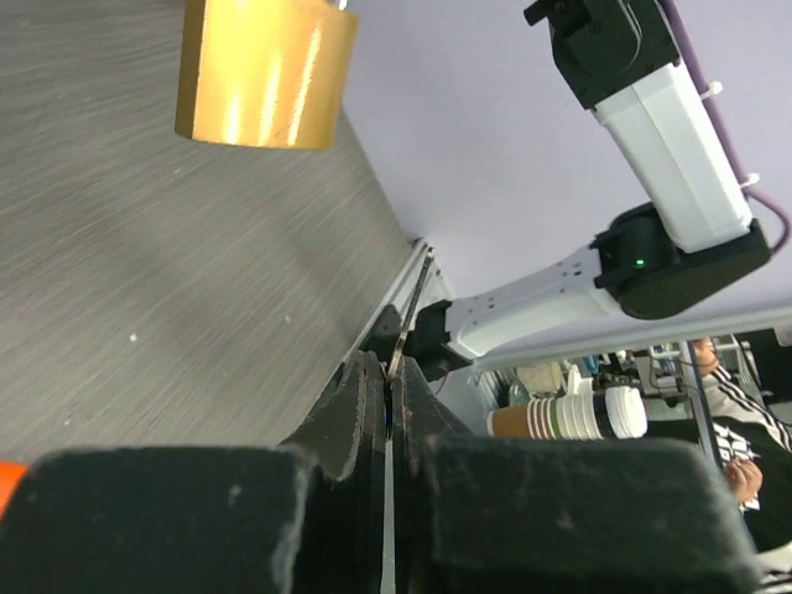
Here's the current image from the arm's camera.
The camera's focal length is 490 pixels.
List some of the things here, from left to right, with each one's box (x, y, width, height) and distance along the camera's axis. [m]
- gold metal cup: [174, 0, 184, 150]; 0.138 m
- stacked paper cup: [488, 386, 159, 53]; 0.841 m

